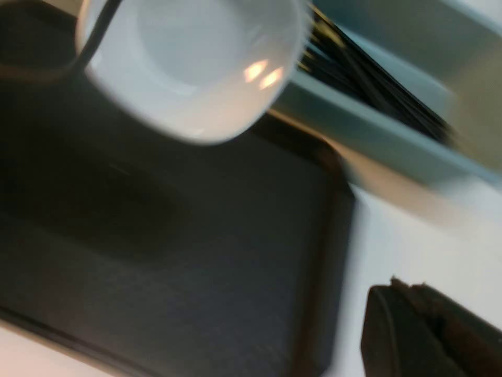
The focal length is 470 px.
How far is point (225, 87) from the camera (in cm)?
34.5
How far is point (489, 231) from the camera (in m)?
0.566
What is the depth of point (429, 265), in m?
0.525
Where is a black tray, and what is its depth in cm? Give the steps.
Pixel: (151, 246)
Edge pixels: (82, 352), (132, 120)
Apparent size = √((132 − 82)² + (352 − 120)²) = 237 px
True size ≈ 22.9 cm
Distance from the camera = focal length × true size ÷ apparent size = 470 × 22.9 ÷ 237 = 45.4 cm
